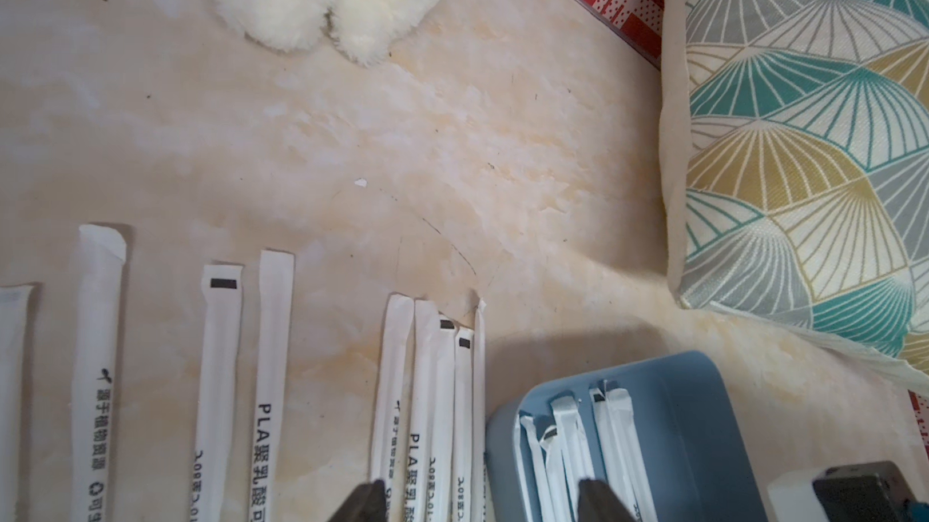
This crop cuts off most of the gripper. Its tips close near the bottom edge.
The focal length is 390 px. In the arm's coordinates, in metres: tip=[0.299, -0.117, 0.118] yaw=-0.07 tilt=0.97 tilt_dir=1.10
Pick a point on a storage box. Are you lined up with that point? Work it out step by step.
Storage box: at (697, 449)
Spot straight below the gripper: (366, 481)
Error right in the image ≈ 0.237 m
Error up in the image ≈ 0.015 m
Image right, in the arm's axes = (cos(yaw), sin(yaw)) = (cos(-0.07), sin(-0.07)) = (0.998, -0.070)
Image up, in the arm's axes = (-sin(yaw), cos(yaw)) = (0.070, 0.998)
Move = error right × image right + error up × image up = 0.237 × (0.998, -0.070) + 0.015 × (0.070, 0.998) = (0.238, -0.002) m
Goal = tip + move = (0.299, -0.117) + (0.238, -0.002) = (0.537, -0.119) m
Length of the move = √(0.238² + (-0.002)²) = 0.238 m
Lined up (within 0.02 m)? 0.238 ≥ 0.02, so no
